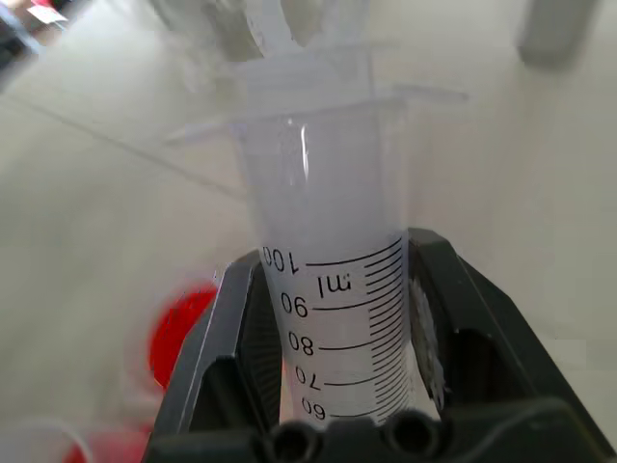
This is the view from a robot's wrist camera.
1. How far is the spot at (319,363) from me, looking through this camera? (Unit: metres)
0.084 metres
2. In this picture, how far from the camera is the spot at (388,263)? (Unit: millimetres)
77 millimetres
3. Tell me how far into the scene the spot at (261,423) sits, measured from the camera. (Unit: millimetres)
65 millimetres
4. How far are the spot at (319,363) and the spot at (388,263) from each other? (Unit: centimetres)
2.7 centimetres
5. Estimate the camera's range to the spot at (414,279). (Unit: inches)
3.1 inches
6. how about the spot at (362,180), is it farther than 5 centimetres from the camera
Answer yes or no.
yes
